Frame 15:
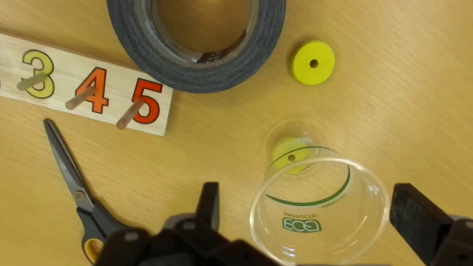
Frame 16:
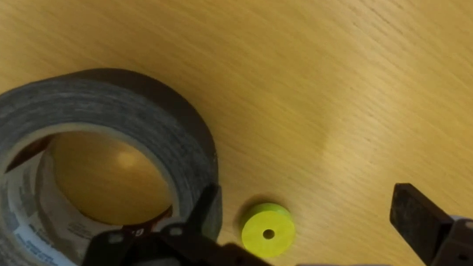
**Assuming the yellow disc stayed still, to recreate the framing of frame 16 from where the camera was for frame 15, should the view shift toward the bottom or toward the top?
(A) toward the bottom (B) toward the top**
(B) toward the top

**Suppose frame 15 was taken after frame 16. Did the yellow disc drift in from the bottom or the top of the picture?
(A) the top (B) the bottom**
(B) the bottom

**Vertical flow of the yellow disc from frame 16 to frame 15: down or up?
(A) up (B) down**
(A) up

